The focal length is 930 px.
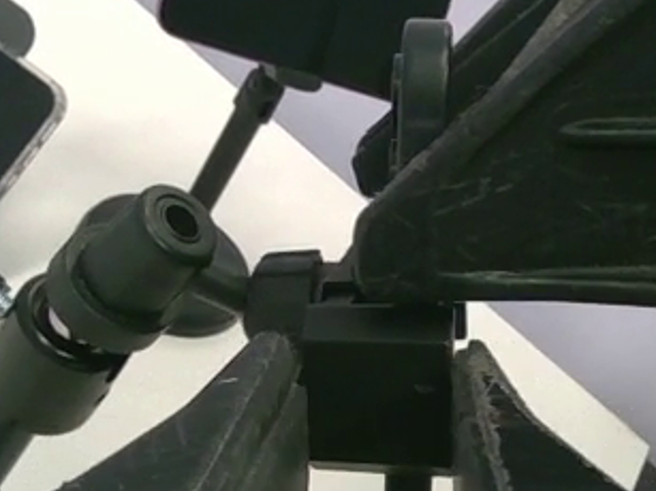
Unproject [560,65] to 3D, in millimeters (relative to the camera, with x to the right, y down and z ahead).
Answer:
(32, -25, 126)

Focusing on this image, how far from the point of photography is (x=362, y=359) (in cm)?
13.6

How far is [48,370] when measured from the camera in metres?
0.20

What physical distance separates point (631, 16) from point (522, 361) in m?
0.63

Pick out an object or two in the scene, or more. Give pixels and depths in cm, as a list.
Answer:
- black arm stand [238,135]: 52.8 cm

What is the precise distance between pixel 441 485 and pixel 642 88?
18.73 inches

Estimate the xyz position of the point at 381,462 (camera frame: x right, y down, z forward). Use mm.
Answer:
(8, 33, 140)

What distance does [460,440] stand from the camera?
0.10 m

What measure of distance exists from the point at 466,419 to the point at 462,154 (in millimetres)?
42

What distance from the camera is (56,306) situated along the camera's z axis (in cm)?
19.3

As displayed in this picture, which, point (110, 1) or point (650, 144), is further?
point (110, 1)

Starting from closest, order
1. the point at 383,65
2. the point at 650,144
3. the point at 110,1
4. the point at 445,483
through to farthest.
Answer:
the point at 650,144
the point at 383,65
the point at 445,483
the point at 110,1

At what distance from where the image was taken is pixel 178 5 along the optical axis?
0.45m

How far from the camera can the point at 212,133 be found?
0.75 m

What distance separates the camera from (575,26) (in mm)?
125

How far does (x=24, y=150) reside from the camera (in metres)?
0.46

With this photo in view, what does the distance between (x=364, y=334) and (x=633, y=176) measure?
1.78 inches

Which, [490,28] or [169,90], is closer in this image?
[490,28]
